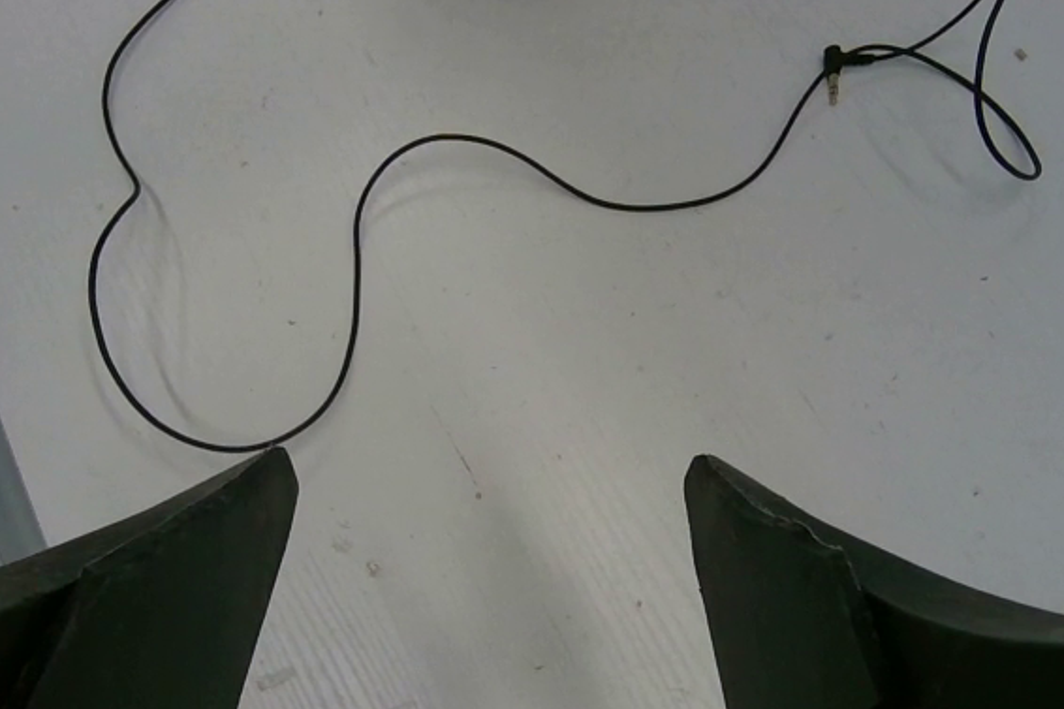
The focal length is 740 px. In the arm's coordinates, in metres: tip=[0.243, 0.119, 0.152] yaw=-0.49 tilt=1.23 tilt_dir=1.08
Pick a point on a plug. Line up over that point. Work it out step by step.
Plug: pixel (833, 64)
Where the gripper would land: (495, 555)
Gap right in the image ≈ 0.152 m
Gap up in the image ≈ 0.224 m
Image right, in the arm's axes = (cos(yaw), sin(yaw)) = (cos(-0.49), sin(-0.49)) = (0.882, -0.471)
Image up, in the arm's axes = (-sin(yaw), cos(yaw)) = (0.471, 0.882)
Move = gap right · image right + gap up · image up = 0.152 · (0.882, -0.471) + 0.224 · (0.471, 0.882) = (0.240, 0.126) m
Goal = tip + move = (0.243, 0.119) + (0.240, 0.126) = (0.483, 0.245) m
Distance to move = √(0.240² + 0.126²) = 0.271 m
Lined up already (within 0.02 m)? 0.271 ≥ 0.02, so no
